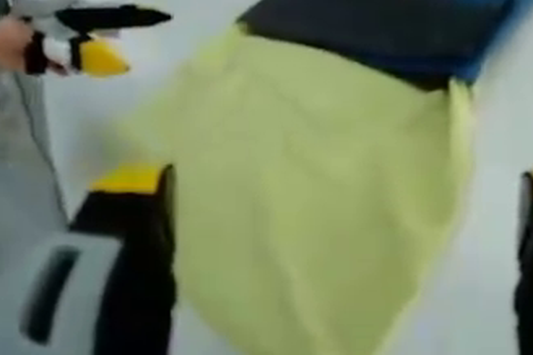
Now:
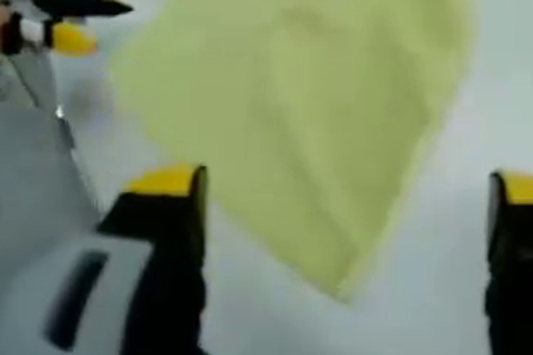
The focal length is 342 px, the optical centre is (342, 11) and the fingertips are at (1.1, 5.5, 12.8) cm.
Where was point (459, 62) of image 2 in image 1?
[448, 237]
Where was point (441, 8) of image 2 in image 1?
[439, 179]
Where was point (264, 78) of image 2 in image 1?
[258, 212]
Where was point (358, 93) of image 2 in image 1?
[349, 253]
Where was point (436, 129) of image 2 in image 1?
[419, 299]
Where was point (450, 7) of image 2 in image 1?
[449, 178]
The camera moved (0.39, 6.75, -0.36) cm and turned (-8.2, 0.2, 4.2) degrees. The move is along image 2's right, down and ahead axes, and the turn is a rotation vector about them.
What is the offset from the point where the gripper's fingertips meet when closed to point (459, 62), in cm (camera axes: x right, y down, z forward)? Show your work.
In image 1: (448, 237)
Lens distortion: too large to triangulate
Estimated depth ≈ 16.8 cm
Right of the camera ≈ 6.0 cm
Down from the camera ≈ 2.6 cm
Offset = (right, down, depth) − fingertips = (6.0, 2.6, 16.8) − (1.1, 5.5, 12.8) = (4.9, -2.9, 4.0) cm
If I closed now, would that point be between the fingertips? no
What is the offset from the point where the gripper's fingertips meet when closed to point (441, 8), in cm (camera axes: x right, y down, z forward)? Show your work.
In image 1: (439, 179)
Lens distortion: too large to triangulate
Estimated depth ≈ 19.4 cm
Right of the camera ≈ 5.8 cm
Down from the camera ≈ -0.1 cm
Offset = (right, down, depth) − fingertips = (5.8, -0.1, 19.4) − (1.1, 5.5, 12.8) = (4.7, -5.6, 6.6) cm
If I closed now, would that point be between the fingertips? no
